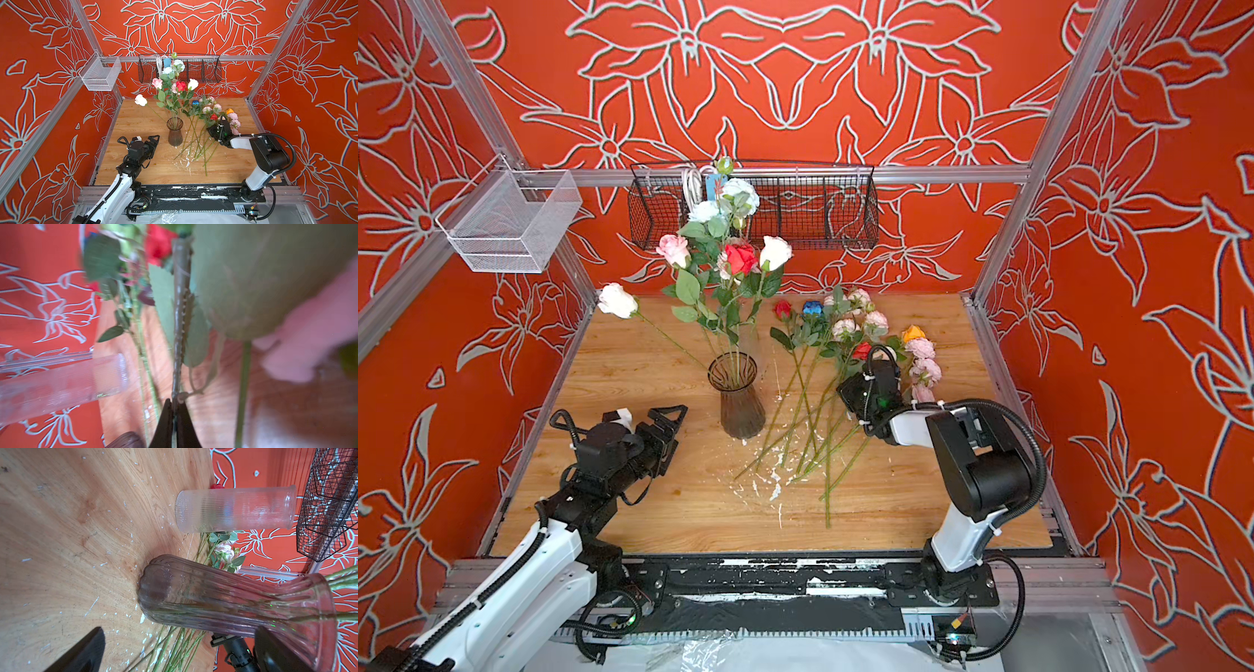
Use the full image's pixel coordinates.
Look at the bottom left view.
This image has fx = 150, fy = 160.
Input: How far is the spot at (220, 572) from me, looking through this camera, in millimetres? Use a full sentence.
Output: The distance from the camera to the spot at (220, 572) is 211 millimetres.
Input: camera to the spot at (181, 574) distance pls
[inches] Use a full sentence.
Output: In this image, the depth of the spot at (181, 574) is roughly 8.5 inches.
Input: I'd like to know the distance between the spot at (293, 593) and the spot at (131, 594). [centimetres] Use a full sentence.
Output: The segment joining the spot at (293, 593) and the spot at (131, 594) has a length of 19.6 centimetres.
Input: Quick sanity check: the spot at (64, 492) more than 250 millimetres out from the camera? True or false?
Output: false
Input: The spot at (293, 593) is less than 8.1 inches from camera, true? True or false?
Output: true
